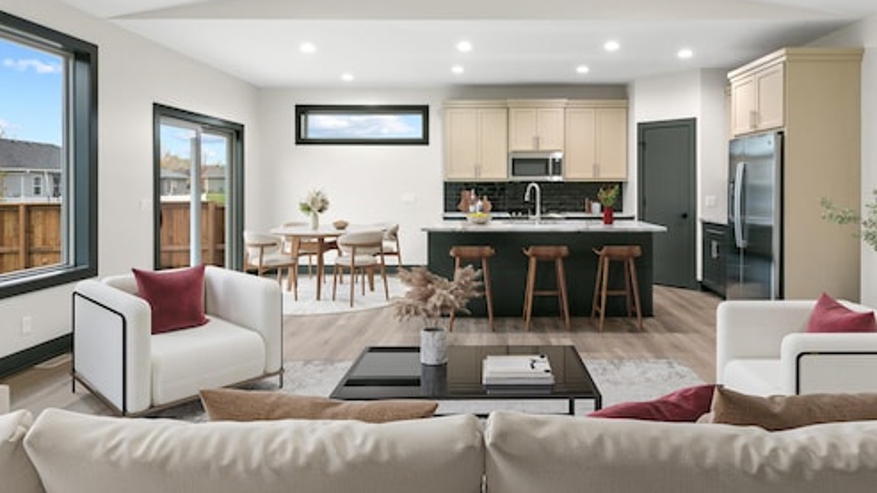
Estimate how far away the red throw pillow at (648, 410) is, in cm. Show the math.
Endpoints: (589, 416), (714, 390)
Real size: about 27.1 cm
Size in pixels = sqrt((714 - 589)^2 + (416 - 390)^2) = 128 px
Focal length: about 710 px
Distance from the camera = focal length * real size / size in pixels = 710 * 27.1 / 128 = 150.3 cm
